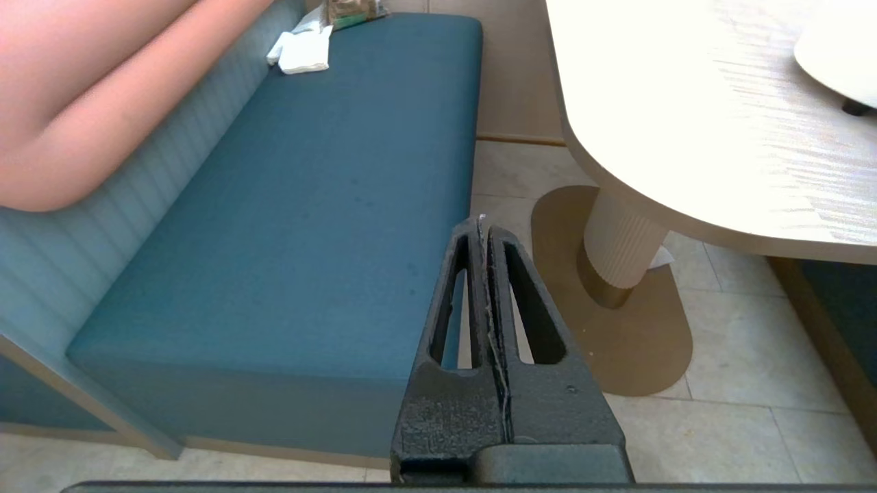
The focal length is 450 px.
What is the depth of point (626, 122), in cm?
43.8
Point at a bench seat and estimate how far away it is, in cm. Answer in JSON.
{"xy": [329, 206], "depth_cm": 79.0}
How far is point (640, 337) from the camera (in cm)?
115.9
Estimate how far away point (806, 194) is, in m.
0.372
